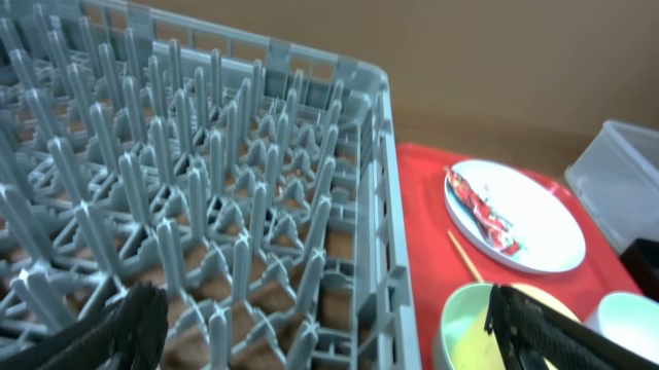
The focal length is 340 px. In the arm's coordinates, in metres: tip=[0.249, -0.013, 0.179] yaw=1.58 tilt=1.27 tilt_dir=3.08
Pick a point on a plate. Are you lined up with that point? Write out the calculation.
Plate: at (514, 211)
Spot straight below the gripper: below the image
Offset right in the image ≈ 0.301 m
Offset up in the image ≈ 0.262 m
Image right, in the arm's axes = (cos(yaw), sin(yaw)) = (cos(1.58), sin(1.58)) = (-0.009, 1.000)
Image up, in the arm's axes = (-sin(yaw), cos(yaw)) = (-1.000, -0.009)
Move = offset right × image right + offset up × image up = 0.301 × (-0.009, 1.000) + 0.262 × (-1.000, -0.009) = (-0.265, 0.299) m
New position = tip + move = (0.249, -0.013) + (-0.265, 0.299) = (-0.016, 0.286) m
Length of the move = √((-0.265)² + 0.299²) = 0.400 m
Lined up (within 0.02 m)? 0.400 ≥ 0.02, so no
